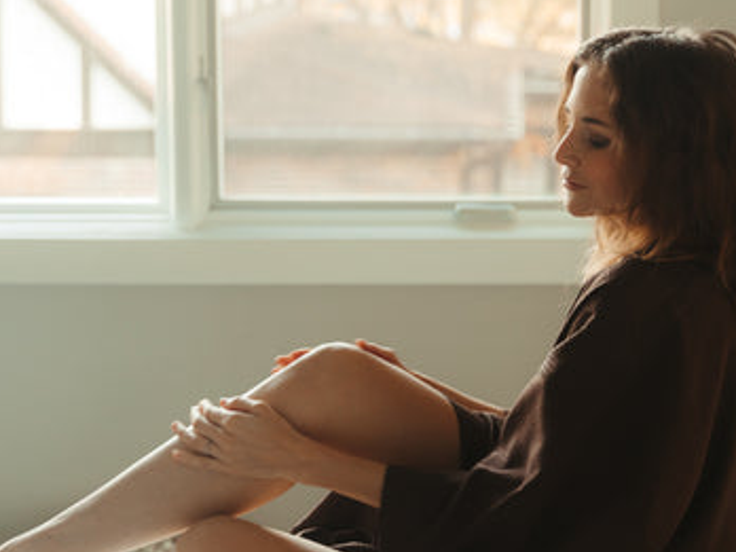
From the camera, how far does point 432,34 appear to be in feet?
10.9

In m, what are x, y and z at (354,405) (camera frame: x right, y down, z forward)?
(-0.02, 0.16, 1.98)

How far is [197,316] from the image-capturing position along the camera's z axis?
330 cm

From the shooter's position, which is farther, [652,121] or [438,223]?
[438,223]

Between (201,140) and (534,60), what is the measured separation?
2.31ft

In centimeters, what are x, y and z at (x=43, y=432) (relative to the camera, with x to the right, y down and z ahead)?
(-68, 33, 333)

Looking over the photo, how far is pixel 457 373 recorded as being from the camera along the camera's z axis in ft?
10.9

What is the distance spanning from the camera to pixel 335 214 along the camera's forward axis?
3355mm

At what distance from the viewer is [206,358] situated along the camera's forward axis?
331 cm

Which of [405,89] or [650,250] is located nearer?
[650,250]

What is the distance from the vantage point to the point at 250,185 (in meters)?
3.35

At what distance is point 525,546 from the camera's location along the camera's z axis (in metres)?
1.80

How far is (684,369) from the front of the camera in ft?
5.75

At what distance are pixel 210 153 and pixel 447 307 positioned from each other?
583 millimetres

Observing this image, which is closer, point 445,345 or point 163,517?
point 163,517

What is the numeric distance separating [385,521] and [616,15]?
1598mm

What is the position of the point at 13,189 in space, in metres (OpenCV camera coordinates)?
(-0.75, -0.18, 3.40)

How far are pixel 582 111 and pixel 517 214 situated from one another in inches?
56.2

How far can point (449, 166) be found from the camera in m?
3.37

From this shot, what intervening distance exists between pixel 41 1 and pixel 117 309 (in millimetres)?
666

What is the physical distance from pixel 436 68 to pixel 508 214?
337 mm
